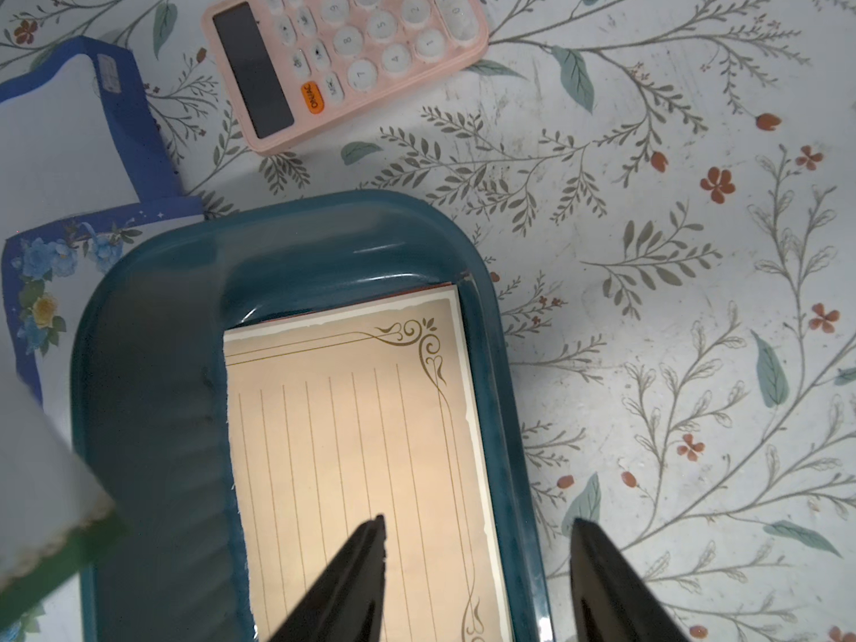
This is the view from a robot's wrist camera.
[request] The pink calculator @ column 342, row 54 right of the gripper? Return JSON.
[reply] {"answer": false}
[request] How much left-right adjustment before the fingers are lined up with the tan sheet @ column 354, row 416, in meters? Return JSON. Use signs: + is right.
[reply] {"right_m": -0.066}
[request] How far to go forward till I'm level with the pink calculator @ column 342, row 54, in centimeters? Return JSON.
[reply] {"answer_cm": 17.6}
